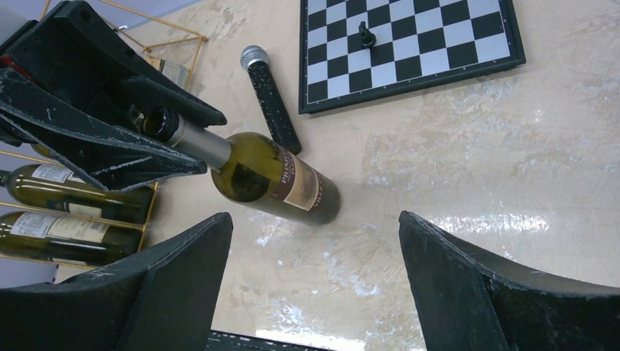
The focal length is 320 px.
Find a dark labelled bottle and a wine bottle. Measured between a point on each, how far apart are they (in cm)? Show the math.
Dark labelled bottle: at (42, 237), depth: about 50.5 cm
Wine bottle: at (263, 178), depth: about 30.2 cm
Difference across the image: about 40.3 cm
Depth difference = 50.5 - 30.2 = 20.3 cm
Distance = sqrt(difference across the image^2 + depth difference^2) = sqrt(40.3^2 + 20.3^2) = 45.1 cm
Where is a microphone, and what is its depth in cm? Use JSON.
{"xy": [254, 58], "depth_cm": 55.7}
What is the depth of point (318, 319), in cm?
43.2
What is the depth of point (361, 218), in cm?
44.4
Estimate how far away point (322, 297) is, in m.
0.438
